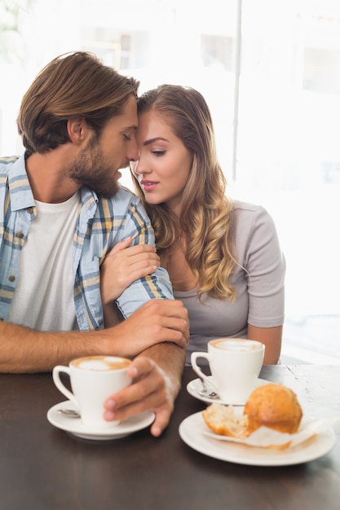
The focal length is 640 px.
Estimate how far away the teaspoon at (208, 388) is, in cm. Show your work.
Edge pixels: (208, 378), (208, 397)
True size across the line of sight: about 3.4 cm
Size in the image = 397 - 378 = 19 px
Distance from the camera = focal length * true size / size in the image = 640 * 3.4 / 19 = 114.5 cm
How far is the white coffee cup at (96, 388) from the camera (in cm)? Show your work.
Edge pixels: (53, 380), (131, 380)
True size across the line of sight: about 11.1 cm
Size in the image = 131 - 53 = 78 px
Distance from the camera = focal length * true size / size in the image = 640 * 11.1 / 78 = 91.1 cm
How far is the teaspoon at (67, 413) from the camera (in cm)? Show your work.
Edge pixels: (57, 411), (79, 415)
True size across the line of sight: about 3.5 cm
Size in the image = sqrt((79 - 57)^2 + (415 - 411)^2) = 22 px
Distance from the camera = focal length * true size / size in the image = 640 * 3.5 / 22 = 101.8 cm
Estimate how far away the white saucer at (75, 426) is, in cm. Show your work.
Edge pixels: (47, 412), (150, 425)
True size across the line of sight: about 15.2 cm
Size in the image = sqrt((150 - 47)^2 + (425 - 412)^2) = 104 px
Distance from the camera = focal length * true size / size in the image = 640 * 15.2 / 104 = 93.5 cm
